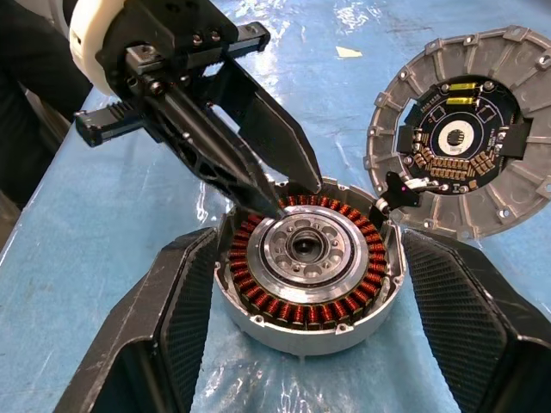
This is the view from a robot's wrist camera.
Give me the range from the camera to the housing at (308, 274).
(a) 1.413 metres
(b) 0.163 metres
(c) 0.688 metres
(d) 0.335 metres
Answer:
b
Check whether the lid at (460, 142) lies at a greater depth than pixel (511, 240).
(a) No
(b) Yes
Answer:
a
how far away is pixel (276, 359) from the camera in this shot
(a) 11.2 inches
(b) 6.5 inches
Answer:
b
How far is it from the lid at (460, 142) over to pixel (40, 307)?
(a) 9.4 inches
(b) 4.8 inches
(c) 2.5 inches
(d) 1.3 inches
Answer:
a
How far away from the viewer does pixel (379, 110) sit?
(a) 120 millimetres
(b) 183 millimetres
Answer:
b
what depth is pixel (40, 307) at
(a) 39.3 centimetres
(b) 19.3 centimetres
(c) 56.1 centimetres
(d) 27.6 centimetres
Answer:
b
